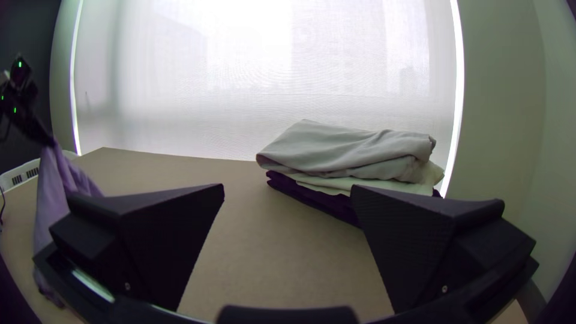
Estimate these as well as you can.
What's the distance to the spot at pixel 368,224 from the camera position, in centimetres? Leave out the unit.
8.6
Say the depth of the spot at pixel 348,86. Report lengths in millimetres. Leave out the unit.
574
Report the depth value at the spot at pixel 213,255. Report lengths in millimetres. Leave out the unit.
226
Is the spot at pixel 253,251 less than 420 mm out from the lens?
Yes.
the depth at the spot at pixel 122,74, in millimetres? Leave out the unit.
625
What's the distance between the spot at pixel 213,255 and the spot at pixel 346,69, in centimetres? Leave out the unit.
55.6
